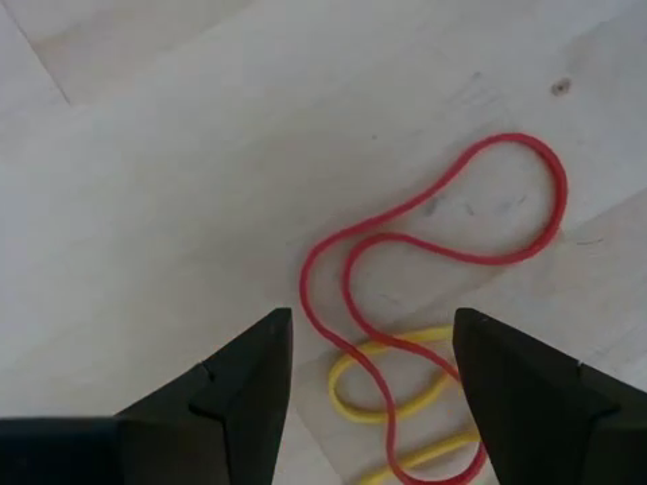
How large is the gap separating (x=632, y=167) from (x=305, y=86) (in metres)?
0.09

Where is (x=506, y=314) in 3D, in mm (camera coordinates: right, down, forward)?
(53, 21, 125)

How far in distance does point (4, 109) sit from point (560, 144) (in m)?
0.14

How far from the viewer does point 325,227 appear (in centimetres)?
11.7

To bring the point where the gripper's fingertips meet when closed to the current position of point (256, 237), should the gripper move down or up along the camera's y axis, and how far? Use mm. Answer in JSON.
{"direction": "up", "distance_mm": 21}

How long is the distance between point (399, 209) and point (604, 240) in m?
0.06

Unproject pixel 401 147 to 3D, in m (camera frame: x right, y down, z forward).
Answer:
(0.020, -0.025, 0.114)

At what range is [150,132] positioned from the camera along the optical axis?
11.0cm

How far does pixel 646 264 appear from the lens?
0.12 metres

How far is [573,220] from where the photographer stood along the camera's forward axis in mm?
121

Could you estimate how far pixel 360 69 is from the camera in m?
0.11

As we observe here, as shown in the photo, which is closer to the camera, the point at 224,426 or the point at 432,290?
the point at 224,426

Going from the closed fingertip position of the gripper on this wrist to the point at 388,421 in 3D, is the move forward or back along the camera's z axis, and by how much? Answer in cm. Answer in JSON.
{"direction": "forward", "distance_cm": 1.9}

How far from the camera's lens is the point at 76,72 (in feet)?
0.35

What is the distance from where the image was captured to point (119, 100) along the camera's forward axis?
0.11m

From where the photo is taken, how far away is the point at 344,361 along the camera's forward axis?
12.3 cm

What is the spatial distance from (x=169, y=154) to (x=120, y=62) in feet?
0.08

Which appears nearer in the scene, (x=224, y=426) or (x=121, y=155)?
(x=224, y=426)

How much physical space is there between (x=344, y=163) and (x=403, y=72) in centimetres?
2.7

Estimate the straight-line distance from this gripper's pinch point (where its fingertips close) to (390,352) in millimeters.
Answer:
21

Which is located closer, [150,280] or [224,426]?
[224,426]

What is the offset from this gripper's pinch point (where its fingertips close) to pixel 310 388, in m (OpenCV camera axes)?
(-0.016, 0.022, 0.016)

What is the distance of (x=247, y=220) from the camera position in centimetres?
11.5

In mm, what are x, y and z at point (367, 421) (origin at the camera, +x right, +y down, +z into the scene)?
(13, 52, 127)
